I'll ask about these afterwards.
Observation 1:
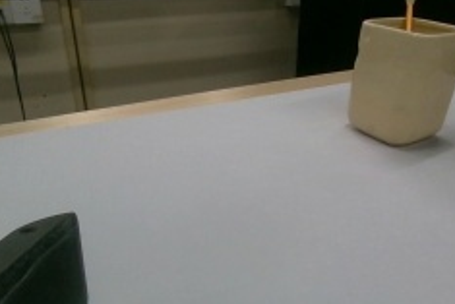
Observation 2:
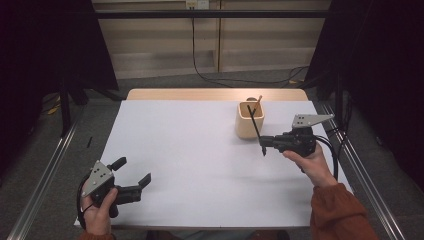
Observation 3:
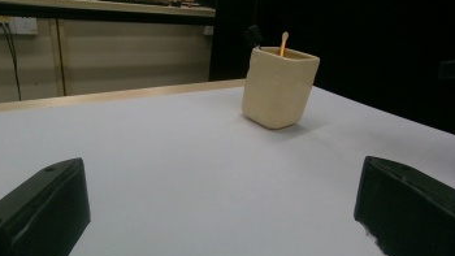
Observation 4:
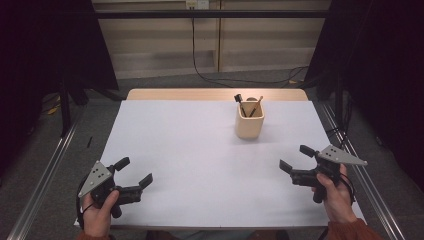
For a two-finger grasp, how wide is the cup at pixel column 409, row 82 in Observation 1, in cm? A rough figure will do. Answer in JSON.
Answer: {"estimate_cm": 10}
